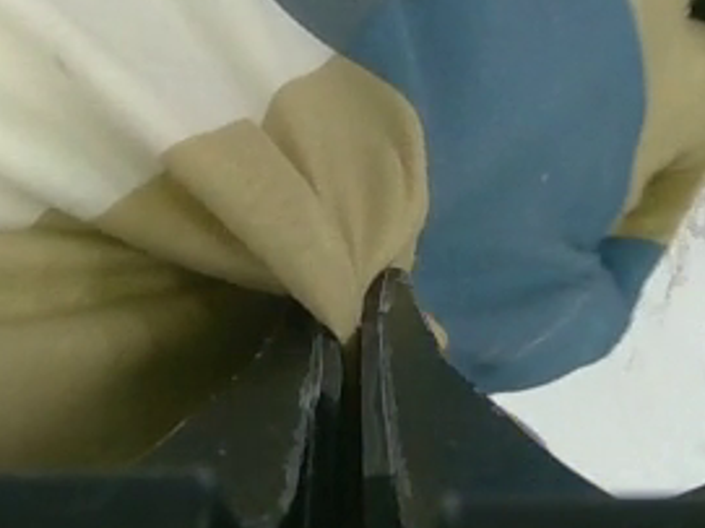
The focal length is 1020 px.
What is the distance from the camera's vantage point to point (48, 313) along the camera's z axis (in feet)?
0.48

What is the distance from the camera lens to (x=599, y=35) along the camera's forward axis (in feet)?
0.87

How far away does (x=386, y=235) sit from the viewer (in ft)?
0.48

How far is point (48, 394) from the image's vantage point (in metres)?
0.14

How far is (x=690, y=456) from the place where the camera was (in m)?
0.58

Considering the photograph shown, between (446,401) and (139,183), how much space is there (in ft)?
0.22

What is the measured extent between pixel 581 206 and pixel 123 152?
6.43 inches

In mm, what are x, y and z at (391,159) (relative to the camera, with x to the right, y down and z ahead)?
(6, -16, 156)

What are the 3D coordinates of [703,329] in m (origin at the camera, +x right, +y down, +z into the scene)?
(0.203, 0.037, 0.593)

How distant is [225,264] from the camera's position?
143mm

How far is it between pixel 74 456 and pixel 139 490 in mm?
113

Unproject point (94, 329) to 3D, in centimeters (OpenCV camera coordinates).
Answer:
(-3.7, 0.9, 14.8)

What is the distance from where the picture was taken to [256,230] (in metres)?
0.13

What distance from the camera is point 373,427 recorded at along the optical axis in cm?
9.3

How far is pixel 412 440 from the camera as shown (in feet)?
0.29
